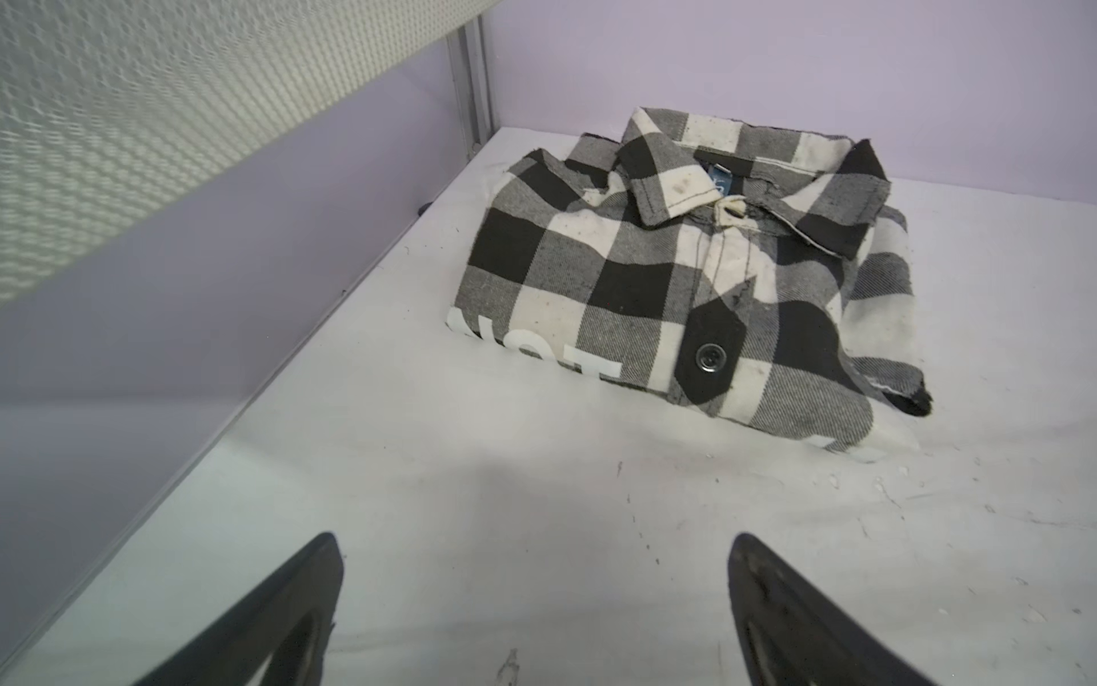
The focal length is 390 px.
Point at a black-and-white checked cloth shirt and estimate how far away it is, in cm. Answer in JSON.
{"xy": [737, 303], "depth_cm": 18.5}
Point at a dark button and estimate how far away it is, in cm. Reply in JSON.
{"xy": [710, 353], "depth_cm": 17.8}
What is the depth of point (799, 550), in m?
0.161
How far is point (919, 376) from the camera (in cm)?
18.9
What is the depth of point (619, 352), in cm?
19.7
